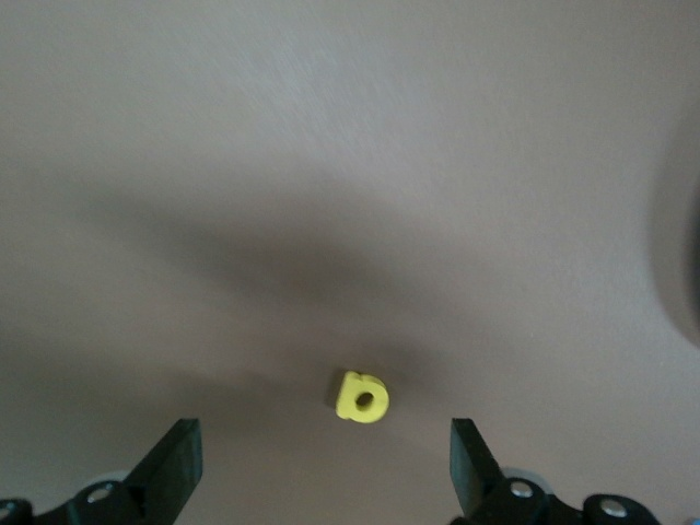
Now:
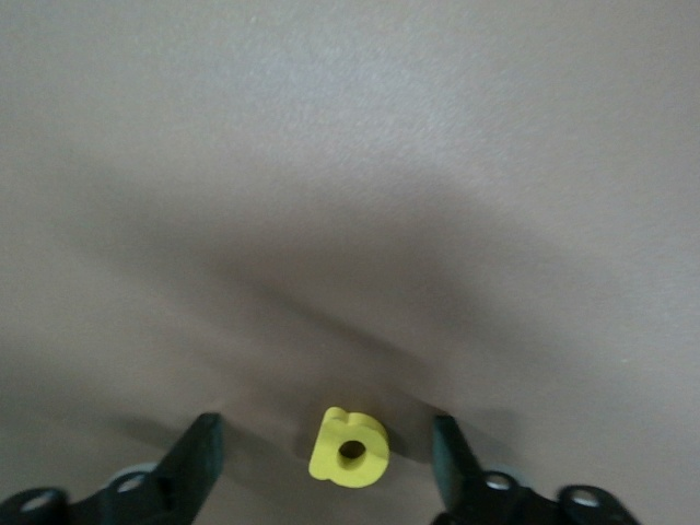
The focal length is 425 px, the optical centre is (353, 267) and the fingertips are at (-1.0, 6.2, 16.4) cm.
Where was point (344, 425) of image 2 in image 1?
[358, 382]
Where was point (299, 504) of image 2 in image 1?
[328, 436]
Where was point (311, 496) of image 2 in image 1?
[337, 428]
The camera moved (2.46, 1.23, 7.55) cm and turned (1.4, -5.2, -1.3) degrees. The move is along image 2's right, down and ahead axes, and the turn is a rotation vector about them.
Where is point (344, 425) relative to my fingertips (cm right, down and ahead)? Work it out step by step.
Match in image 1: (358, 382)
Lens distortion: small
With the camera's turn undone = (358, 382) rotated by (-1.4, 5.2, 1.3) degrees = (394, 394)
Disparity in x = 394 − 344 = 50 px
Pixels from centre = 394 − 353 = 41 px
Depth = (focal length × move right − pixels from centre × move ahead) / disparity = (425 × 2.46 − 41 × 7.55) / 50 = (1045.5 − 309.55) / 50 = 735.95 / 50 = 14.7 cm
Right of the camera = (x − centre x) × depth / focal length = (344 − 353) × 14.7 / 425 = -0.3 cm
Down from the camera = (y − centre y) × depth / focal length = (425 − 267) × 14.7 / 425 = 5.5 cm
From the fingertips = (right, down, depth) − fingertips = (-0.3, 5.5, 14.7) − (-1.0, 6.2, 16.4) = (0.7, -0.7, -1.7) cm
Between the fingers? yes
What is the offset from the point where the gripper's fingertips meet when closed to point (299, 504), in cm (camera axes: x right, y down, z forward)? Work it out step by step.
Match in image 1: (328, 436)
Lens distortion: small
With the camera's turn undone = (328, 436) rotated by (-1.4, 5.2, 1.3) degrees = (363, 448)
Disparity in x = 363 − 299 = 64 px
Pixels from centre = 363 − 353 = 10 px
Depth = (focal length × move right − pixels from centre × move ahead) / disparity = (425 × 2.46 − 10 × 7.55) / 64 = (1045.5 − 75.5) / 64 = 970 / 64 = 15.2 cm
Right of the camera = (x − centre x) × depth / focal length = (299 − 353) × 15.2 / 425 = -1.9 cm
Down from the camera = (y − centre y) × depth / focal length = (504 − 267) × 15.2 / 425 = 8.5 cm
From the fingertips = (right, down, depth) − fingertips = (-1.9, 8.5, 15.2) − (-1.0, 6.2, 16.4) = (-0.9, 2.3, -1.2) cm
Between the fingers? no
